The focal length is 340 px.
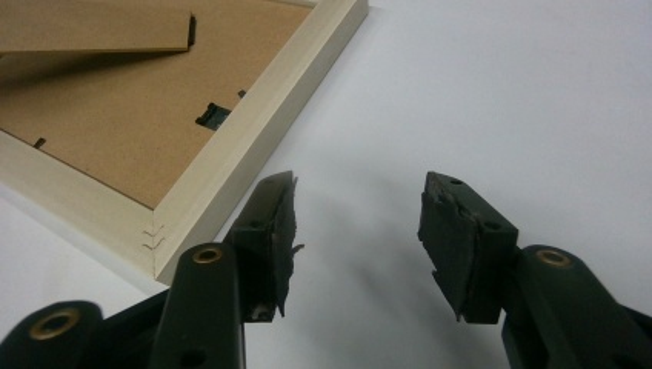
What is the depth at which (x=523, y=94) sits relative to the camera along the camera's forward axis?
0.171 m

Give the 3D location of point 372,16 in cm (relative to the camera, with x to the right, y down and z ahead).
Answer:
(3.2, -11.2, 22.1)

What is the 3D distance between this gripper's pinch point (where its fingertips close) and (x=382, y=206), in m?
0.043

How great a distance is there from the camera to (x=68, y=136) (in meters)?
0.186

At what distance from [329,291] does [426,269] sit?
1.59 inches

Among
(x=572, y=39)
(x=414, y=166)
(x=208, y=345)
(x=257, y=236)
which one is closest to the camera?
(x=208, y=345)

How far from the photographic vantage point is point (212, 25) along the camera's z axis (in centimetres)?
21.7

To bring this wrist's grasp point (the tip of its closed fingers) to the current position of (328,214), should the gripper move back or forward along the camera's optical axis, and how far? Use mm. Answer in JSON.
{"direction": "forward", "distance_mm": 42}

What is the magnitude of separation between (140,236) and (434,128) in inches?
5.72

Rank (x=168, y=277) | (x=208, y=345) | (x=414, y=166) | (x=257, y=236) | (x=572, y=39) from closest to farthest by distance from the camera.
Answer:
(x=208, y=345) < (x=257, y=236) < (x=168, y=277) < (x=414, y=166) < (x=572, y=39)

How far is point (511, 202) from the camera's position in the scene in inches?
5.67

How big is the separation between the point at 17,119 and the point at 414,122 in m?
0.234

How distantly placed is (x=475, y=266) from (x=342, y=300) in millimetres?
73

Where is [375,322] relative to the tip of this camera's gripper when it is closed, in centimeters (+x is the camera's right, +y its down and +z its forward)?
(1.1, 4.7, 1.6)

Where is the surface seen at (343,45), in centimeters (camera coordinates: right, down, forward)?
(1.1, -8.6, 20.6)

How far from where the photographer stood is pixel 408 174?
0.519ft

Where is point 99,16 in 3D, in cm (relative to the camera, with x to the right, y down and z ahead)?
(-13.9, -10.3, 20.3)

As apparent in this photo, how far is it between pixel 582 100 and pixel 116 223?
0.746ft

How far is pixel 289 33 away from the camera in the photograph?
20.1 centimetres

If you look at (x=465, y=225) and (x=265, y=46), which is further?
(x=265, y=46)

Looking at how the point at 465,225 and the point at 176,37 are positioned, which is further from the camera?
the point at 176,37

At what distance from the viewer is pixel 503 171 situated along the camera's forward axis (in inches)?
5.97

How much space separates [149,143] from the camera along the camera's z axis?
17.3 centimetres

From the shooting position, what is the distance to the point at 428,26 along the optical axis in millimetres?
208

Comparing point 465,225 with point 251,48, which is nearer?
point 465,225

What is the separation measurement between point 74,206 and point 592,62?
0.270 meters

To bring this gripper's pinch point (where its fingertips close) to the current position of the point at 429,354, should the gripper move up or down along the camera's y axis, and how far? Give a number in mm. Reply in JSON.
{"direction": "down", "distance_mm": 55}
